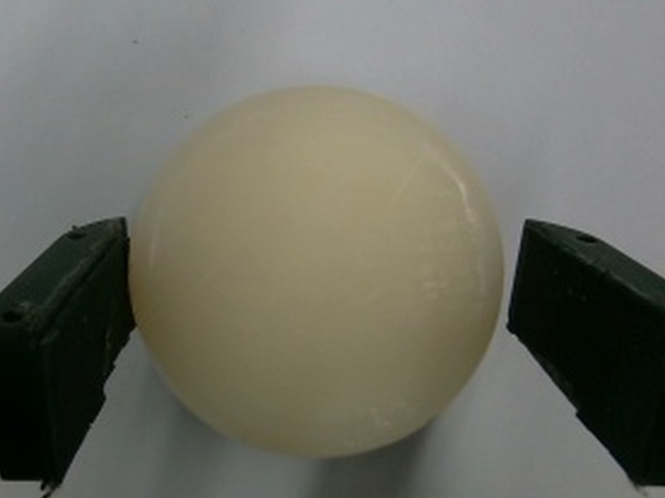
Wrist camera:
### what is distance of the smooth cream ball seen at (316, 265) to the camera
about 9 cm

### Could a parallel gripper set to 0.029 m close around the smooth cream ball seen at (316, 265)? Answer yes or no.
no

